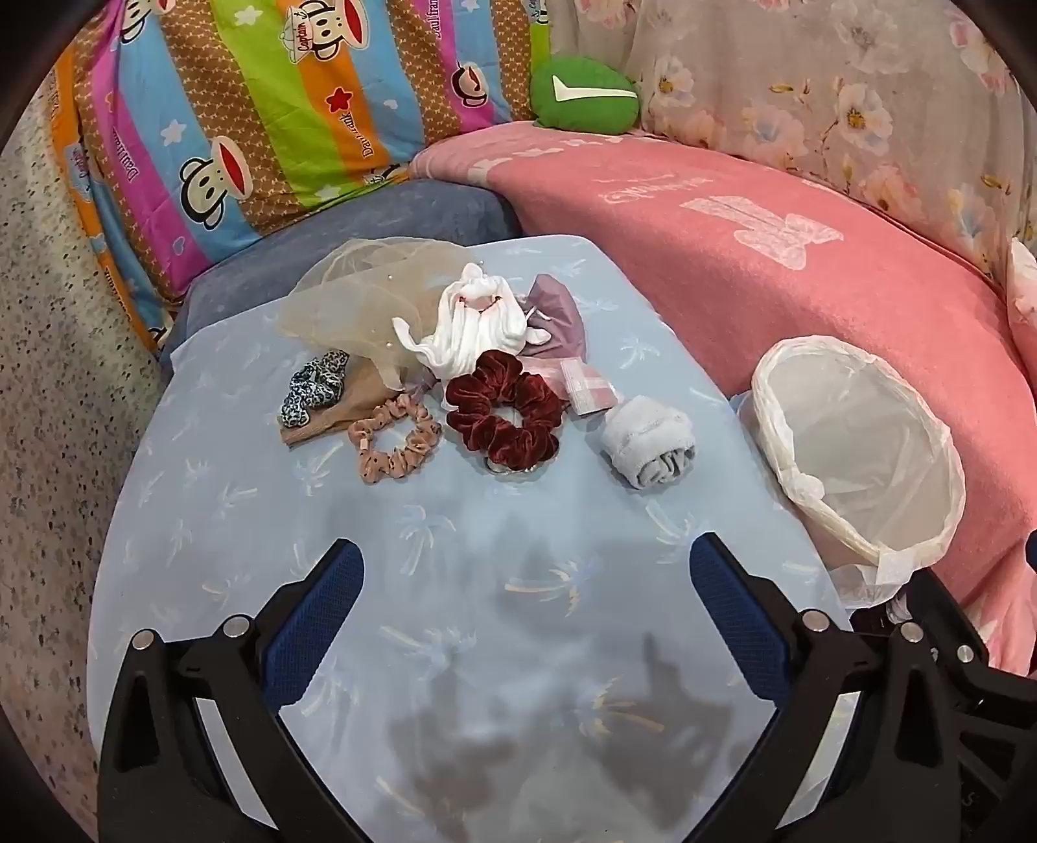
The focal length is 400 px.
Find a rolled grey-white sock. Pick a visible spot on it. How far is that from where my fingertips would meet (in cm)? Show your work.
Where the fingertips would meet: at (526, 528), depth ≈ 13.1 cm
Rolled grey-white sock: at (649, 441), depth ≈ 23.7 cm
Ahead = object depth − fingertip depth = 23.7 − 13.1 = 10.6 cm
Right of the fingertips ≈ 7.5 cm
Down from the fingertips ≈ -2.4 cm
Total distance = √(ahead² + right² + down²) = √(10.6² + 7.5² + (-2.4)²) = 13.2 cm
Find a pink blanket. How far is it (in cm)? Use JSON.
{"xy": [778, 260], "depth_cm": 38.7}
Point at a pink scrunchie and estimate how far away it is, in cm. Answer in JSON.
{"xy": [394, 438], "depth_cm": 30.5}
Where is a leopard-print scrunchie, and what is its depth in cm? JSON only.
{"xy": [315, 388], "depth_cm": 30.6}
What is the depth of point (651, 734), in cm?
15.7
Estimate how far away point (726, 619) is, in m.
0.085
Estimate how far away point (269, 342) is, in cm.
42.5
